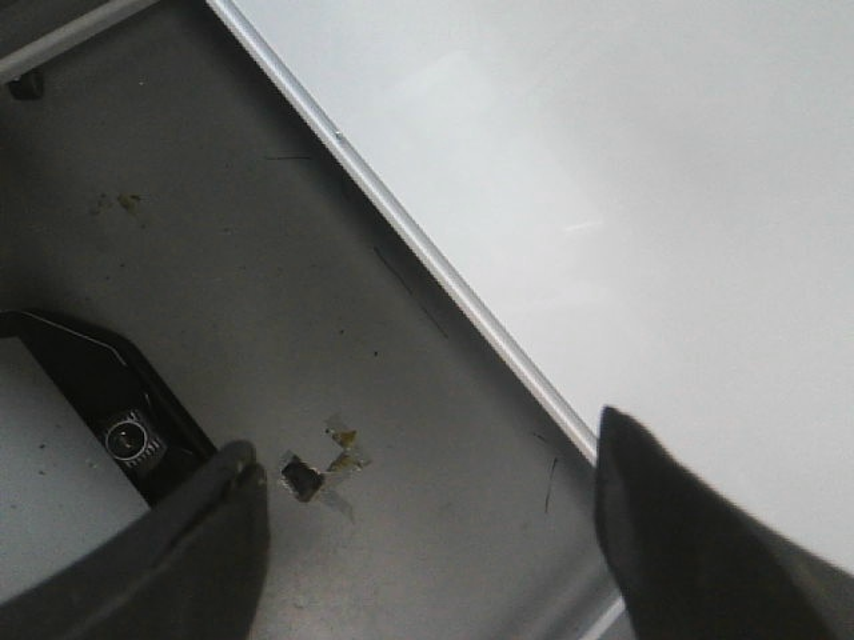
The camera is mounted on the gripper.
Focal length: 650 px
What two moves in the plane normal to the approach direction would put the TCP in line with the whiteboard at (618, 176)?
right by 10.1 cm; up by 1.3 cm
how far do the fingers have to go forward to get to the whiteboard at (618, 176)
~24.7 cm
